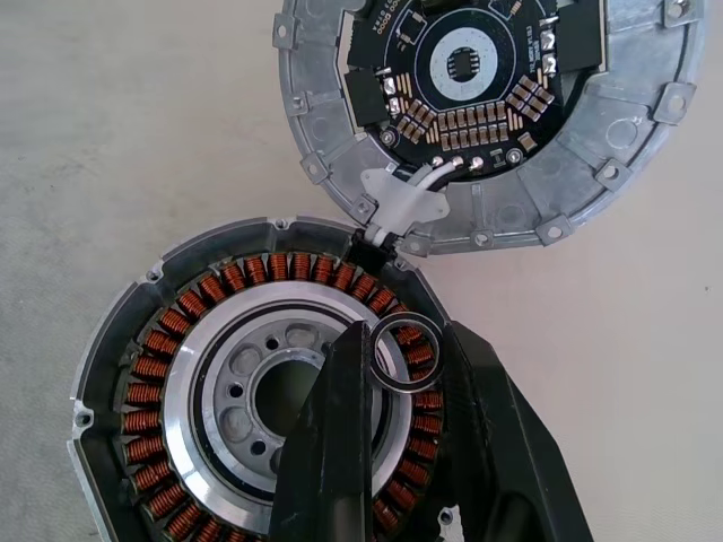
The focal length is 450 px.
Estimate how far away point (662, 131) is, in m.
0.086
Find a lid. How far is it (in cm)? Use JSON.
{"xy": [486, 123], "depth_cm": 9.7}
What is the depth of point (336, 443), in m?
0.064
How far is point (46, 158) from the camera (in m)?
0.140
